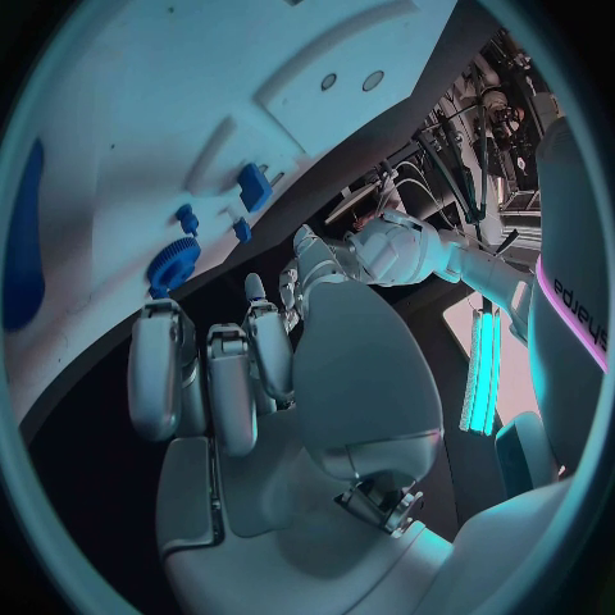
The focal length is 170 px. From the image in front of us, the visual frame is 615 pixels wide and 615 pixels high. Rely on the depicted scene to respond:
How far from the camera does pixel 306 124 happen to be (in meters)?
0.106

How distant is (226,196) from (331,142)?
0.126m

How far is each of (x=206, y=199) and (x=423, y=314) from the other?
9.925ft

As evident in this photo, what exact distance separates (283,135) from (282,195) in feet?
0.441

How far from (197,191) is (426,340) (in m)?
2.597

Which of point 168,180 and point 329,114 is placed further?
point 329,114

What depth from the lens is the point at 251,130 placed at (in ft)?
0.269

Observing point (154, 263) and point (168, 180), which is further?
point (154, 263)

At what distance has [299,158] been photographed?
6.25 inches

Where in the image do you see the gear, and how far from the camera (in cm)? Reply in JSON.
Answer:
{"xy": [171, 265], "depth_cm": 13.5}

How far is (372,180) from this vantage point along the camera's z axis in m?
1.358

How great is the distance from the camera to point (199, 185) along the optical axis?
0.090 m

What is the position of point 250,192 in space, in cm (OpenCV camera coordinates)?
(-3.8, -6.6, 11.0)

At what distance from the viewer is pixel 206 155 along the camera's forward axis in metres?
0.078

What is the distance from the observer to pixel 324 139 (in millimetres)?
144

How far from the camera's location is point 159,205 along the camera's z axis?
8.1cm

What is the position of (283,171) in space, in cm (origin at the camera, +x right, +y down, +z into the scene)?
(-2.0, -11.4, 15.7)

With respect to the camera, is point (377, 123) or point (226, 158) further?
point (377, 123)
